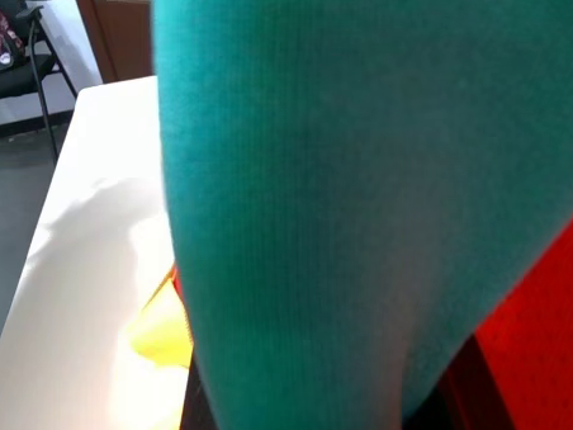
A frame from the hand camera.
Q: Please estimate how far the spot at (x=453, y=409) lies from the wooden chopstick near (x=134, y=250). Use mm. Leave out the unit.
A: not in view
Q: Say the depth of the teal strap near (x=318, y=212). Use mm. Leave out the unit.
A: 49
